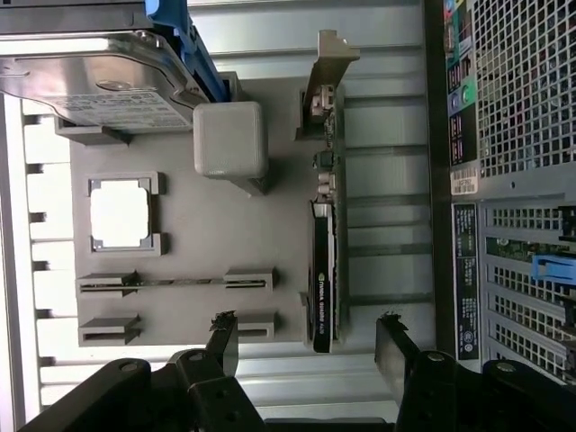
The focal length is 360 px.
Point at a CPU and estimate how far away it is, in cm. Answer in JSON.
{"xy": [121, 211], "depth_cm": 26.4}
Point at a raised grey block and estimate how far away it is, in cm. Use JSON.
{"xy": [229, 139], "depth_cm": 13.9}
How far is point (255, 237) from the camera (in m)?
0.28
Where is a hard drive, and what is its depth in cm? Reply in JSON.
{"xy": [91, 85], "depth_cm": 16.9}
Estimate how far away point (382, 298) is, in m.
0.28
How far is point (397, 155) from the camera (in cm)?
28.2
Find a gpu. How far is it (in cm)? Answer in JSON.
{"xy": [323, 271], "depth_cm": 20.6}
